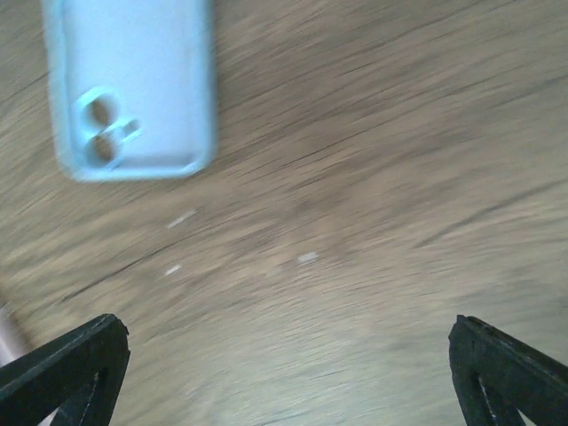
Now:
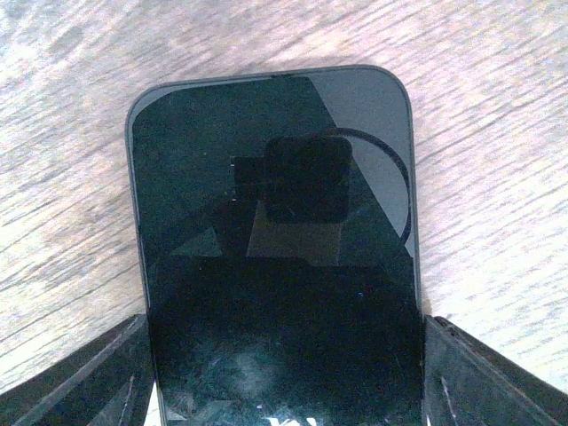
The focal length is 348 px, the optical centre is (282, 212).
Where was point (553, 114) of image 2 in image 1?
out of view
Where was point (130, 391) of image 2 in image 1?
on the gripper
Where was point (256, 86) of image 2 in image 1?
out of view
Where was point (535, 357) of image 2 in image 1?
out of view
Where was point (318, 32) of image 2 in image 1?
out of view
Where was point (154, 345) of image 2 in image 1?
on the gripper
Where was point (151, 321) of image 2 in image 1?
on the gripper
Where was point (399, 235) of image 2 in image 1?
out of view
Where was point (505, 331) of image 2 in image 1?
out of view
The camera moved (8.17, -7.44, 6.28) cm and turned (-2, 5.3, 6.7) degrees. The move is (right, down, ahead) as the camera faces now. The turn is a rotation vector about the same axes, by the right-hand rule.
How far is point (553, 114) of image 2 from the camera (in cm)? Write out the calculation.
Same point in image 1: out of view, so can't triangulate
Depth by eye ≈ 8.9 cm
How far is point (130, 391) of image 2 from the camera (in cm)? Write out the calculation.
Same point in image 1: it moves with the camera, so can't triangulate
Depth by eye ≈ 6.5 cm
